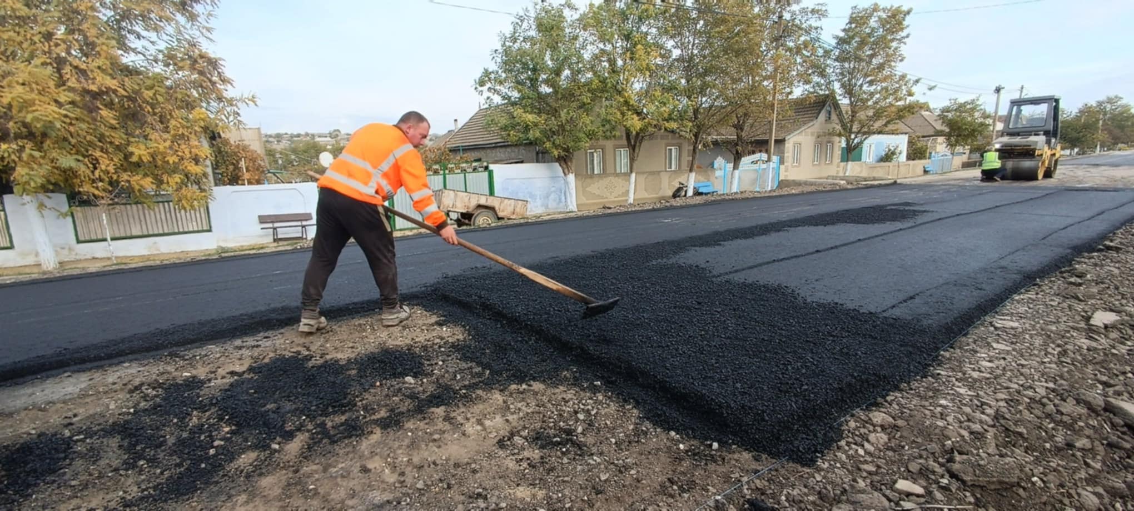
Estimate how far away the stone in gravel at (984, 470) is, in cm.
191.1
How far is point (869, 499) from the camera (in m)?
1.782
